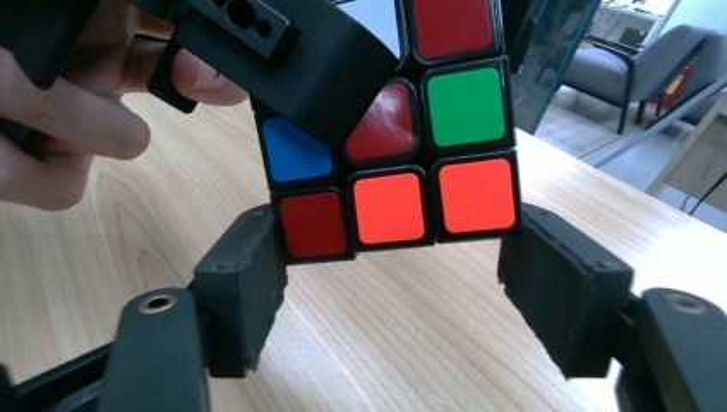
what is the distance from camera to the point at (x=290, y=194) minus the distance to the point at (x=307, y=43)
Answer: 2.1cm behind.
what is the distance from camera to the point at (x=184, y=74) minus the distance to the point at (x=391, y=83)
Answer: 4.2cm behind.
what is the distance from camera to the point at (x=597, y=126) minus the distance to the point at (x=386, y=270)
Answer: 244.0cm behind.
Please estimate how far the point at (x=290, y=194) lies from the point at (x=184, y=74).
Answer: 6.8cm
The point at (x=50, y=105) is how far from the camera?
Answer: Maybe 10.8cm.
